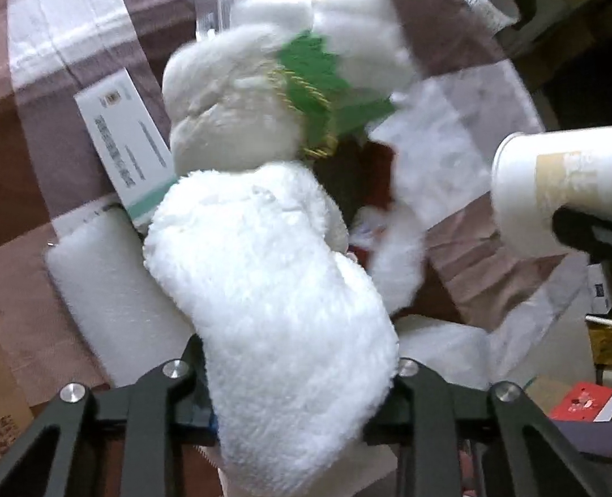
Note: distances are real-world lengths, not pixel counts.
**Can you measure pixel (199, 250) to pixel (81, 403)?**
They're about 2.0 inches apart.

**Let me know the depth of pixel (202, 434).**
Estimated at 2.9 inches.

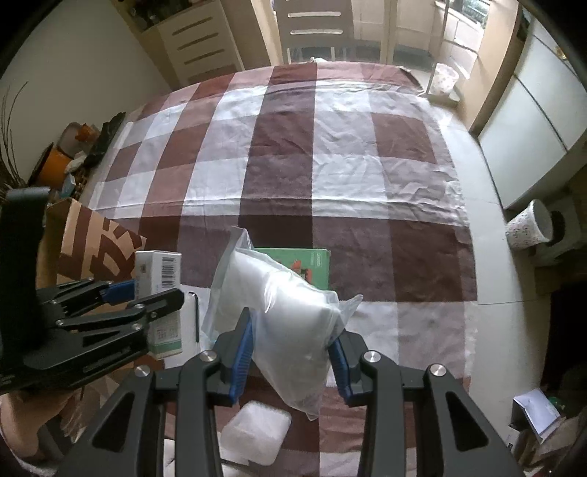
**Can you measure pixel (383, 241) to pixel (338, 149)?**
They're about 6.2 inches apart.

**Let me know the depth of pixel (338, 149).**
Estimated at 12.3 inches.

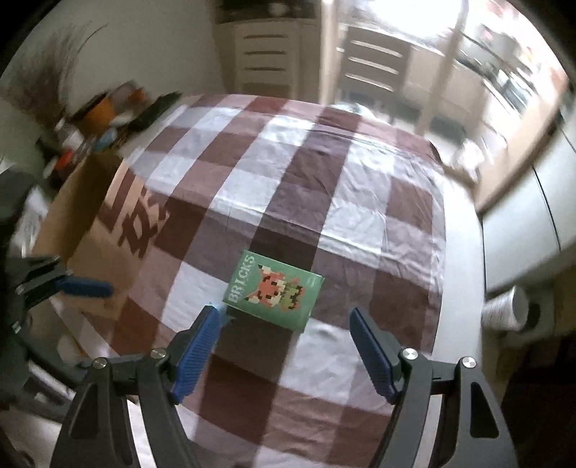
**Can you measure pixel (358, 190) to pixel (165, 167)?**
They're about 16.8 inches apart.

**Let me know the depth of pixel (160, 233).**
Estimated at 14.6 inches.

